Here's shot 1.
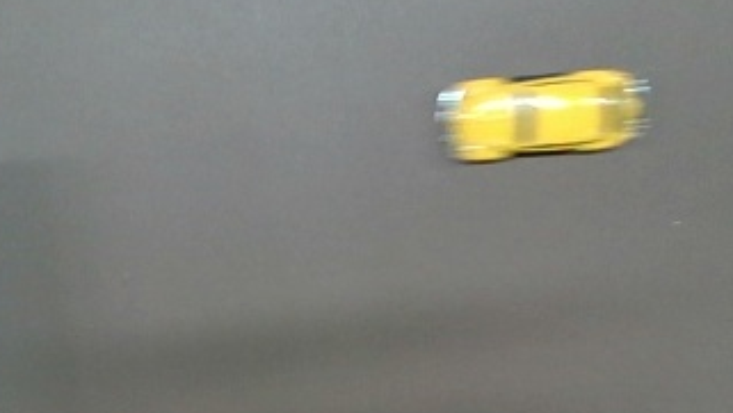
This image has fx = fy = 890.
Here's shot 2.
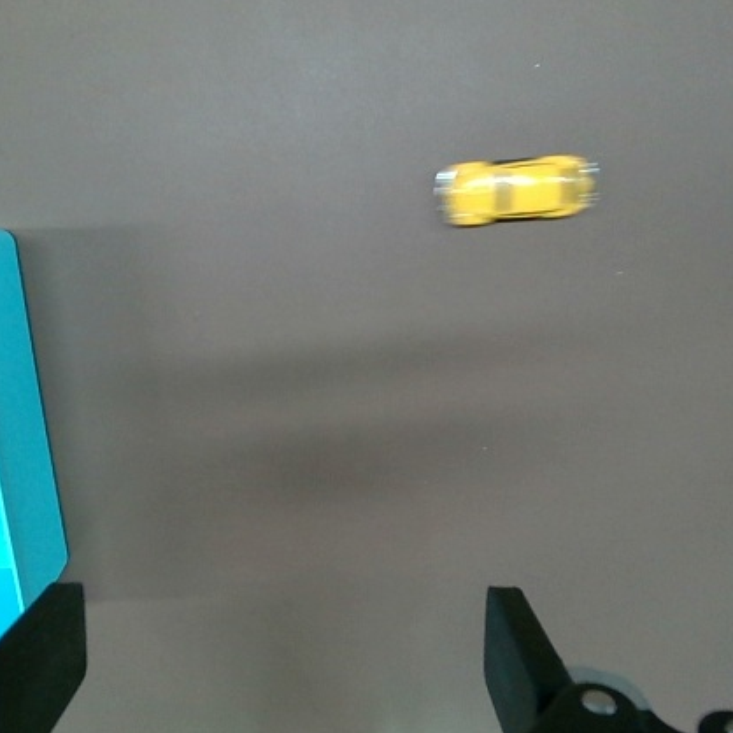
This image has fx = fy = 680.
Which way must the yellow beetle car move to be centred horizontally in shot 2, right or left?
left
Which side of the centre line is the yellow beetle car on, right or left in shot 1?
right
